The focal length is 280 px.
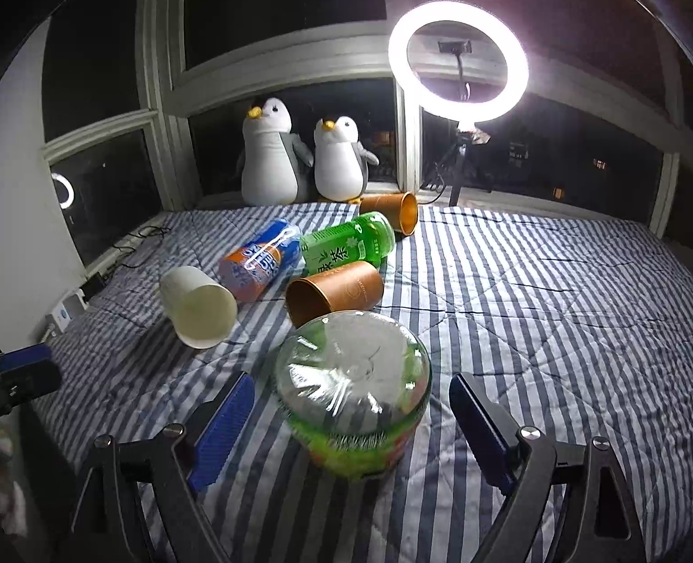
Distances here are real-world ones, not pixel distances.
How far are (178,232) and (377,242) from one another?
523 millimetres

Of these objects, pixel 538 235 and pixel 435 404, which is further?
pixel 538 235

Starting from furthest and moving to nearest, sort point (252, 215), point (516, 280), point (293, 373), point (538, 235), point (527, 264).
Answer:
point (252, 215)
point (538, 235)
point (527, 264)
point (516, 280)
point (293, 373)

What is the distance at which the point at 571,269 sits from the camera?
34.8 centimetres

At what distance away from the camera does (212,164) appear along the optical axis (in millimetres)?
781

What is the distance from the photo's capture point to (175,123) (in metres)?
0.661

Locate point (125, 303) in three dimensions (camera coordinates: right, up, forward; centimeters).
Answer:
(-39.2, -3.1, 37.4)

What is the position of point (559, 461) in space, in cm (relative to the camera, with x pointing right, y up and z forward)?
(6.2, -5.0, 4.9)

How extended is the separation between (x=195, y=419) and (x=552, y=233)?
0.619 m

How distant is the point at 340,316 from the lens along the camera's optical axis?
16.4 cm

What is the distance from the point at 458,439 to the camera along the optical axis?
0.588 ft

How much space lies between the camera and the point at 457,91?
0.471 m

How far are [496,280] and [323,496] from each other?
335 millimetres

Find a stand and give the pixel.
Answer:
[459,62]

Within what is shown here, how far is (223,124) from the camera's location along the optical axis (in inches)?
27.21

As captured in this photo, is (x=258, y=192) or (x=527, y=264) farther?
(x=258, y=192)

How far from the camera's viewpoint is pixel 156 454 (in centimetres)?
5.7

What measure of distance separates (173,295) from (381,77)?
64.3 cm
